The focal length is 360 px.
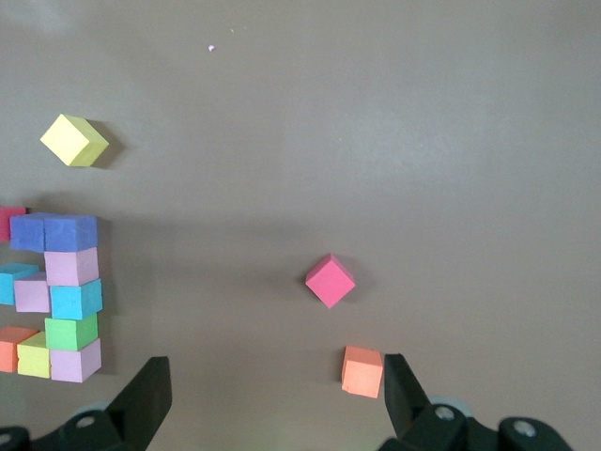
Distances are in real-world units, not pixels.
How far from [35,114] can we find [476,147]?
79.3 centimetres

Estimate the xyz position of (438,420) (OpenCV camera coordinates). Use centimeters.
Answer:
(3.9, 5.6, 10.4)

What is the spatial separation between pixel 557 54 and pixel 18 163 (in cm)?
96.8

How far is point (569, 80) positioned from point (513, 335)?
0.442 meters

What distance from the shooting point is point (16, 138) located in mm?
674

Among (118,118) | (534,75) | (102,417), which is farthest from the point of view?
(118,118)

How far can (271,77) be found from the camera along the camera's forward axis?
0.623 meters

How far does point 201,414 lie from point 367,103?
671 mm

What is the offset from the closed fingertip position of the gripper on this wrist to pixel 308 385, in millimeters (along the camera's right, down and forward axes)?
(22, 244, 530)

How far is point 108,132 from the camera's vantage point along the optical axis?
65.9 cm

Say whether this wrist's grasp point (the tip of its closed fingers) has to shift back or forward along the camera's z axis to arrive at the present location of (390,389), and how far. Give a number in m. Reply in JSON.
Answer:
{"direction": "back", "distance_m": 0.024}

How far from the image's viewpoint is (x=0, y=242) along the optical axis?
70.6cm

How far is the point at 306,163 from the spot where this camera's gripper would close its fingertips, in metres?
0.504

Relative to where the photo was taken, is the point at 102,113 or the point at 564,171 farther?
the point at 102,113

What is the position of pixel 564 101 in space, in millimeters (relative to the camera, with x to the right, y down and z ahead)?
(430, -205, 590)

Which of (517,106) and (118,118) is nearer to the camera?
(517,106)

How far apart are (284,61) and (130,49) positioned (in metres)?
0.275

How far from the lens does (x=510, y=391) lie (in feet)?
2.176

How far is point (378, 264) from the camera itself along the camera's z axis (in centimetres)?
65.1

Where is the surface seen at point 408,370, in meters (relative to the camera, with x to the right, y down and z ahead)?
(0.045, 0.060, 0.152)

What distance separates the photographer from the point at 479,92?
599mm

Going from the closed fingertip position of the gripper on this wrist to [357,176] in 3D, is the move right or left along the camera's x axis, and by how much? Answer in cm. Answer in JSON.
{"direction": "right", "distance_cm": 10.6}

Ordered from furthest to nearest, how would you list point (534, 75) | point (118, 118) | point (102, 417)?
point (118, 118)
point (534, 75)
point (102, 417)

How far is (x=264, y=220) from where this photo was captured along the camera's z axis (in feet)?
2.155

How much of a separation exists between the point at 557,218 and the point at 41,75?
947 mm

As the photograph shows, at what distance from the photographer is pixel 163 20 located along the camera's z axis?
62.4cm

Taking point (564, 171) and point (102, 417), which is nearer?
point (102, 417)
